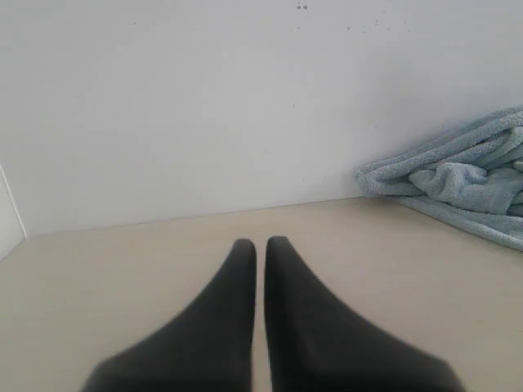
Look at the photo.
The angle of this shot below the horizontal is 23°.
